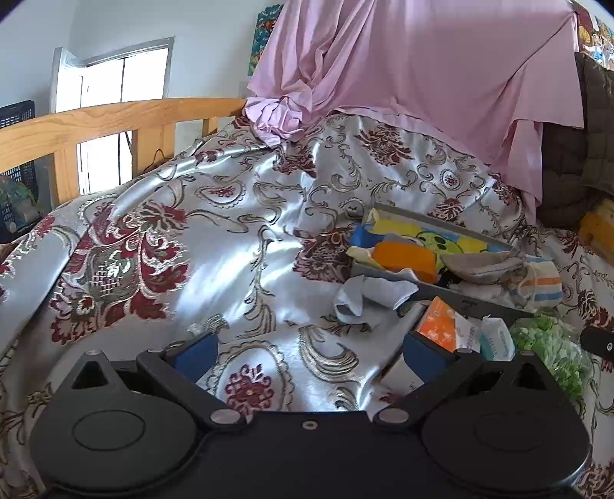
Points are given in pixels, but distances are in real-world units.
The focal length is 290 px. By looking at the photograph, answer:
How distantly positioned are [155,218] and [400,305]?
0.285 m

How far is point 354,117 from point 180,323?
2.491ft

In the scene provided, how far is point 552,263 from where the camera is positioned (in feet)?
1.143

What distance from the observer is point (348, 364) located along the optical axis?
23.1cm

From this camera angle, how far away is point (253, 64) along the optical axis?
1.001 meters

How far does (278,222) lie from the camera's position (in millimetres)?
374

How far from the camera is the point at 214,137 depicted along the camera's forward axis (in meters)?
0.603

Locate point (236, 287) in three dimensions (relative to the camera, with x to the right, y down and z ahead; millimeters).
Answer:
(-72, 21, 273)

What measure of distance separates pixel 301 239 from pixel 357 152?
388 millimetres

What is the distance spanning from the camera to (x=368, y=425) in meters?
0.058

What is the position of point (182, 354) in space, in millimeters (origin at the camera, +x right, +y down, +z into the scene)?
(-51, 35, 102)

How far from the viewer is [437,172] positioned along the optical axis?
648 mm

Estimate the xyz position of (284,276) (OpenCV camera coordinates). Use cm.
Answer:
(-3.1, 1.2, 33.4)

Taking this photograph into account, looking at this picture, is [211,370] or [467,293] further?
[467,293]

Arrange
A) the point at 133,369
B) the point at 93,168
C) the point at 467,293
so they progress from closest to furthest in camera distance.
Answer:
the point at 133,369
the point at 467,293
the point at 93,168

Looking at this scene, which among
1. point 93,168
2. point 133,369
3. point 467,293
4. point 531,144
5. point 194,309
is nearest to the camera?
point 133,369

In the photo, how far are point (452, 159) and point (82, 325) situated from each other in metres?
0.845

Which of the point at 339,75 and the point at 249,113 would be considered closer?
the point at 249,113

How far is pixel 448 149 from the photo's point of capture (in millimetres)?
703

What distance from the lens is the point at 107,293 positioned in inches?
8.07

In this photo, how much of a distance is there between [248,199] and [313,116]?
0.639 metres

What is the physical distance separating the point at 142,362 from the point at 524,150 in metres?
0.961

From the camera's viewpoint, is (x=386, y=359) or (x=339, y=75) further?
(x=339, y=75)
